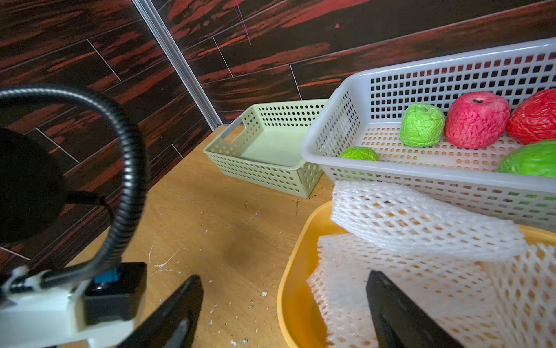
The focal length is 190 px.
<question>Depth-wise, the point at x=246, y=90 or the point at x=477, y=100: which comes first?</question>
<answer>point at x=477, y=100</answer>
